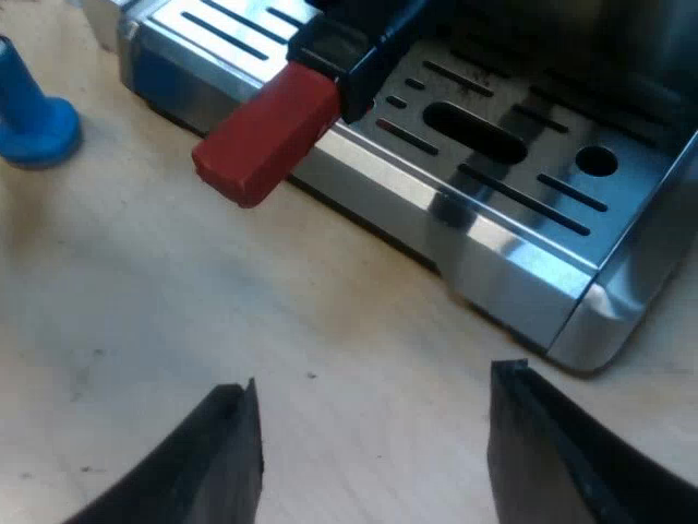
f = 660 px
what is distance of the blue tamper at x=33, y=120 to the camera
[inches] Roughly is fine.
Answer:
about 15 inches
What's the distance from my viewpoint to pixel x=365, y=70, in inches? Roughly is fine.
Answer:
about 8 inches
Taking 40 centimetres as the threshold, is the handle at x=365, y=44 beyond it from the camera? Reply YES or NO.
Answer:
NO
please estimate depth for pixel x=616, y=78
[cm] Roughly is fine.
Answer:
about 34 centimetres
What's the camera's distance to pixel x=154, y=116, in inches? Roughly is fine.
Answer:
about 17 inches
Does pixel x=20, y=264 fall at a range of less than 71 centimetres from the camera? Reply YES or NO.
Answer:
YES
